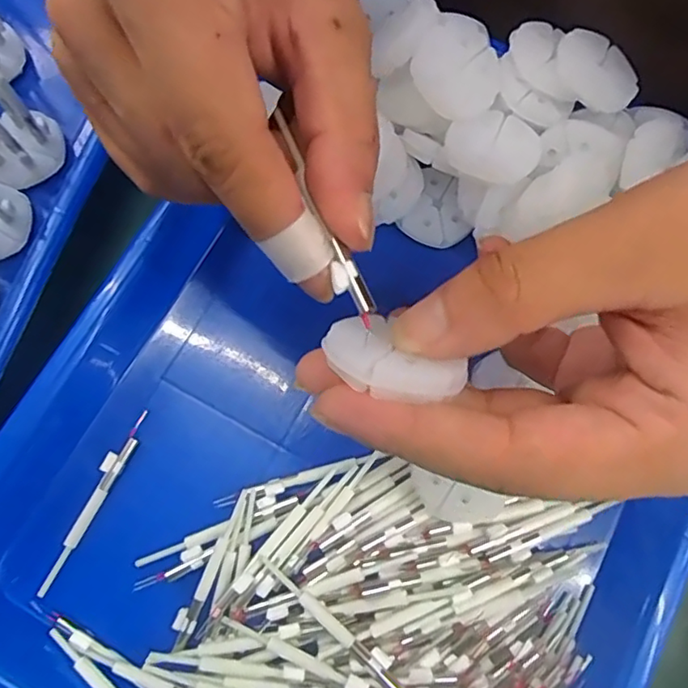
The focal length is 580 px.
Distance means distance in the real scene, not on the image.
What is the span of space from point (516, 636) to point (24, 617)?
184mm

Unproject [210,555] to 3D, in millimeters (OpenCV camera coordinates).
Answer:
(-52, 82, 227)

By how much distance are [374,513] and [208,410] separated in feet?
0.27

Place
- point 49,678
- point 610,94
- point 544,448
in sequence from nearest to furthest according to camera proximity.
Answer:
point 544,448 → point 49,678 → point 610,94

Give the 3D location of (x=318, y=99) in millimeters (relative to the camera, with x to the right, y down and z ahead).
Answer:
(-7, -65, 154)

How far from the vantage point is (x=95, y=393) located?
0.815 ft

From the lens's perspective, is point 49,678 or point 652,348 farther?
point 49,678

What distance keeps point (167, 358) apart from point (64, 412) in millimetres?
47

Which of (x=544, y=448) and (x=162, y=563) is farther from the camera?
(x=162, y=563)

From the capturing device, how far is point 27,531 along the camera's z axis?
0.23m

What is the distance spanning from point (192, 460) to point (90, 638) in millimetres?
74

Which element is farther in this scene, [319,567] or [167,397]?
[167,397]

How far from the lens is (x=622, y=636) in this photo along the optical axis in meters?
0.21

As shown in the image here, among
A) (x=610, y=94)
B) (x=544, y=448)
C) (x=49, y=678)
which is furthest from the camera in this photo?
(x=610, y=94)

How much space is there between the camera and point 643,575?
21.9 centimetres

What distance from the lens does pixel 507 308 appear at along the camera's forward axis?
0.14 metres

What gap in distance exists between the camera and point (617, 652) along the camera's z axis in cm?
20.9

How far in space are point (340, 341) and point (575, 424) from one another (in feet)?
0.20

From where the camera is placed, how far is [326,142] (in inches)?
5.98

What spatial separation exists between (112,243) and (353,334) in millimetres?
177

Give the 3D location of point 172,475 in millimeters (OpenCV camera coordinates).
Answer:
(-72, 55, 245)

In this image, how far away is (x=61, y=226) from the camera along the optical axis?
0.799 feet

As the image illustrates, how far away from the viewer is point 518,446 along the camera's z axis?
13.1 centimetres
